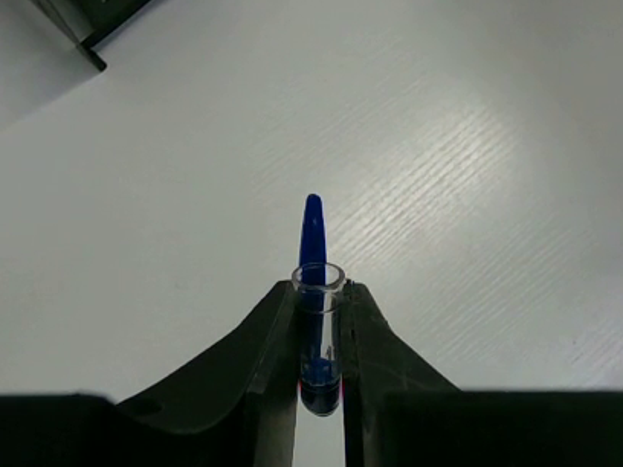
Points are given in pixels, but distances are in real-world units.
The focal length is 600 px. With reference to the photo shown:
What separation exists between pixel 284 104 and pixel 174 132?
7.6 centimetres

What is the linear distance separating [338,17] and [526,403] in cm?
42.1

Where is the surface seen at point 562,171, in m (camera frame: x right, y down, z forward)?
(0.175, -0.043, 0.407)

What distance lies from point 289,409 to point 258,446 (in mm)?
39

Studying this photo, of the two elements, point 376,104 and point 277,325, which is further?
point 376,104

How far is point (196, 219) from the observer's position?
15.56 inches

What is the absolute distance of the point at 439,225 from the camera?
15.70 inches

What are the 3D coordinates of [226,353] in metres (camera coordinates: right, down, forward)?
(-0.014, 0.019, 0.097)

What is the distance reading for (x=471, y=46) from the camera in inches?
16.56

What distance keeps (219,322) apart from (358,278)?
3.67 inches

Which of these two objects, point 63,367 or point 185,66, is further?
point 185,66

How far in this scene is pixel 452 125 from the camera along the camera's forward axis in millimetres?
411

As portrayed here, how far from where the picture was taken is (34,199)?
1.295 feet

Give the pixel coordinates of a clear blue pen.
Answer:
(315,296)

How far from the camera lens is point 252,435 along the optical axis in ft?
0.251

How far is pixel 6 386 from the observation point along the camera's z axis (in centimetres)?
37.5

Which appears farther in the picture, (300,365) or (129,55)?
(129,55)

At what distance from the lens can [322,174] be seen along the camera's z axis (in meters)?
0.402
